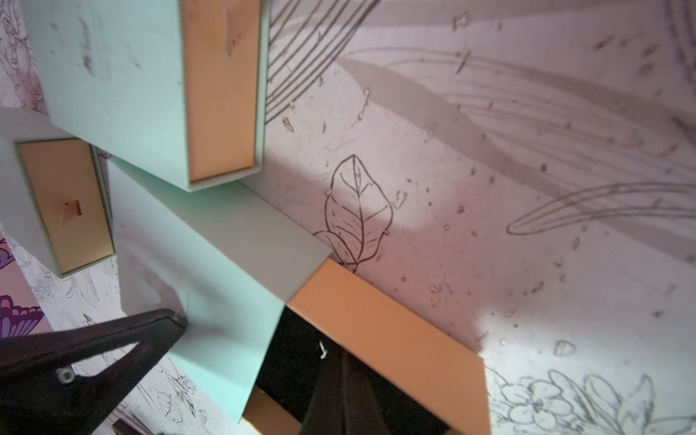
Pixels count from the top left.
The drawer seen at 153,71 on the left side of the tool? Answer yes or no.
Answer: yes
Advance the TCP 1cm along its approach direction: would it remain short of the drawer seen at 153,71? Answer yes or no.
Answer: yes
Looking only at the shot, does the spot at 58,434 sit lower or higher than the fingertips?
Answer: lower
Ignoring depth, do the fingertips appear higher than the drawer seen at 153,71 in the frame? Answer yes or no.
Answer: no
